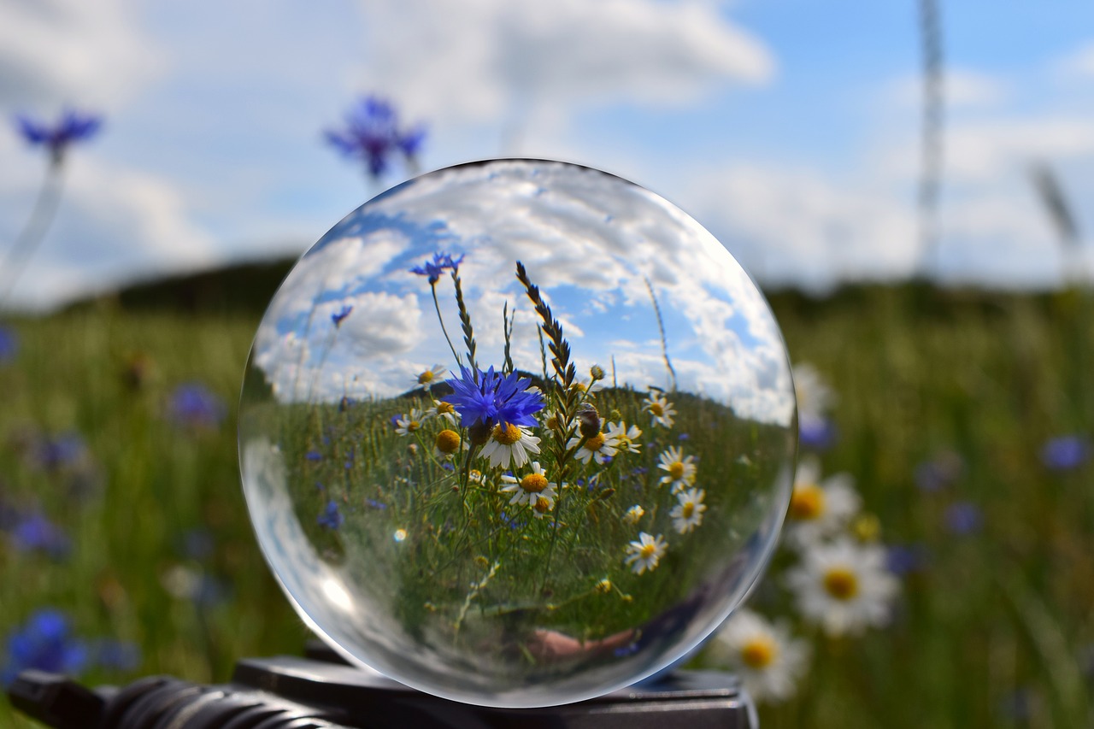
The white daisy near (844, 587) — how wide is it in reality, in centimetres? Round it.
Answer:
Just about 4 cm.
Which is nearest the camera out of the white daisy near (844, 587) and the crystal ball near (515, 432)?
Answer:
The crystal ball is nearer the lens.
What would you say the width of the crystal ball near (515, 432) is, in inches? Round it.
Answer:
About 3 in.
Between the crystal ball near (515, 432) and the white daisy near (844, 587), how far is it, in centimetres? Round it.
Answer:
About 30 cm.
